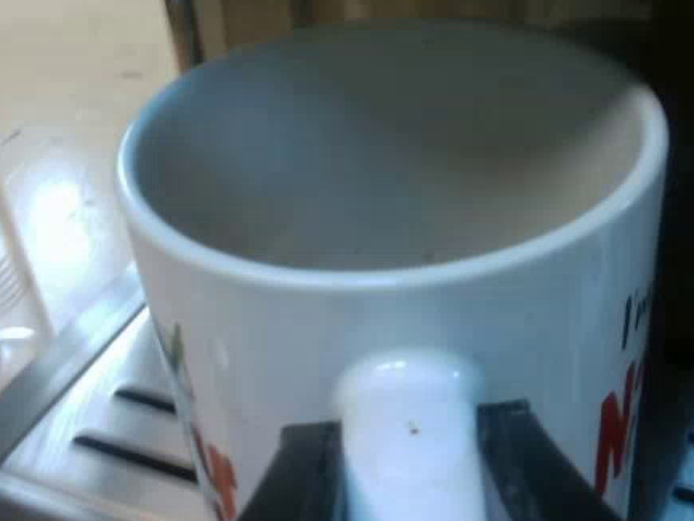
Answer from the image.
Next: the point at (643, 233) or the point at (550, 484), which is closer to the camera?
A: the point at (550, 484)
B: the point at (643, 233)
A
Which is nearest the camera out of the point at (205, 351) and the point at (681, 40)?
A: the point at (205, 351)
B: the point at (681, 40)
A
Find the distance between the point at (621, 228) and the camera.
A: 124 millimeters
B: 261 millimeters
A
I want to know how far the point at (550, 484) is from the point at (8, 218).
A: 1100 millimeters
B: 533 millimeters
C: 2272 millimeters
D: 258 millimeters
D
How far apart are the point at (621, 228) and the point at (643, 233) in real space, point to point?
10 millimeters
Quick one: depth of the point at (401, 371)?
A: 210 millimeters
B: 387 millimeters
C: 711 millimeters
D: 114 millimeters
D
